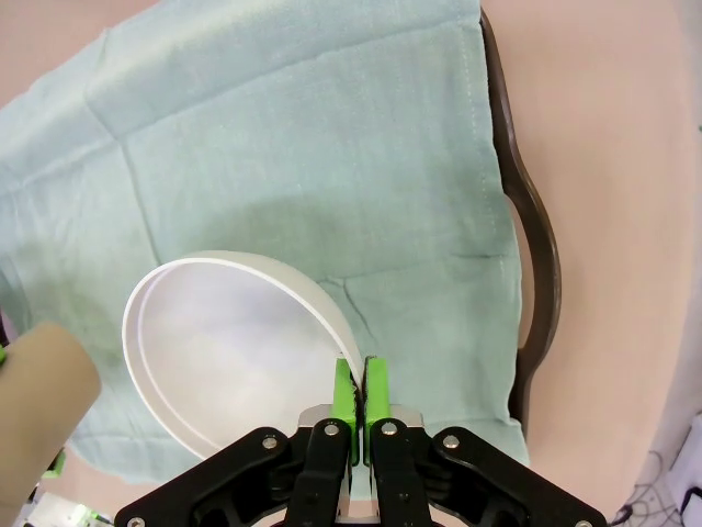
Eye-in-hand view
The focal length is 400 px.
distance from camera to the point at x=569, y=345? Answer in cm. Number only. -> 21.1
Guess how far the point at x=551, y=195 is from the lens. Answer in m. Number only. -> 0.181
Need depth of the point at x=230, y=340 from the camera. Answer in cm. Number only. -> 18.2
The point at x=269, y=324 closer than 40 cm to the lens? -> Yes
